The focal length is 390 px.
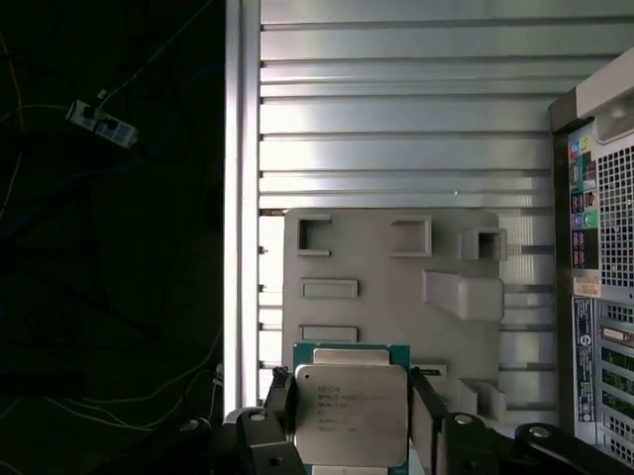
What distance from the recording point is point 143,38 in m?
1.271

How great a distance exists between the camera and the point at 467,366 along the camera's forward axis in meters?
0.392

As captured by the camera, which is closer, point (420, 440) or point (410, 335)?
point (420, 440)

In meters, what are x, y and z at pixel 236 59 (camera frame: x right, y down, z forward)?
(-0.084, -0.197, 0.416)

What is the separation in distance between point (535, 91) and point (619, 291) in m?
0.215

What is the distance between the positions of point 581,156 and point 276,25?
0.334 meters

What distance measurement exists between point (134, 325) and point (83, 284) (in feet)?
0.697

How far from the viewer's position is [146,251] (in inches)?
49.26

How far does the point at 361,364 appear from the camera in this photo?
14.5 cm

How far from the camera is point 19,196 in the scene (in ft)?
4.186

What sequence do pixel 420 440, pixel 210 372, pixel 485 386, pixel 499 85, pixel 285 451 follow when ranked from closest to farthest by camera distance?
pixel 285 451, pixel 420 440, pixel 485 386, pixel 499 85, pixel 210 372

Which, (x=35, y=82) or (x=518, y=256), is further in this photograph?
(x=35, y=82)

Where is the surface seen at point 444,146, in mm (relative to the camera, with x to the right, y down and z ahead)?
(134, -102, 405)

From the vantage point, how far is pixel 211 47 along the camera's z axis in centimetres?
125.8

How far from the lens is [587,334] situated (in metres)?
0.375

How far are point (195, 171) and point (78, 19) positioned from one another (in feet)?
2.146

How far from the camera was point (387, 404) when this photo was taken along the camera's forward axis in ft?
0.465

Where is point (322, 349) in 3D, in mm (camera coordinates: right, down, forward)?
(3, 39, 147)

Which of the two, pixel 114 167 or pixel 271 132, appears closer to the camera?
pixel 271 132

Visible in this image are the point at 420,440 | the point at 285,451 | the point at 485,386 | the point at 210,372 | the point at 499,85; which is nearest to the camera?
the point at 285,451

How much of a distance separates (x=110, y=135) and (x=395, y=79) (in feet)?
3.773

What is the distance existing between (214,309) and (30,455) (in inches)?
30.85

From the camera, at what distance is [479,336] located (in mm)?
393
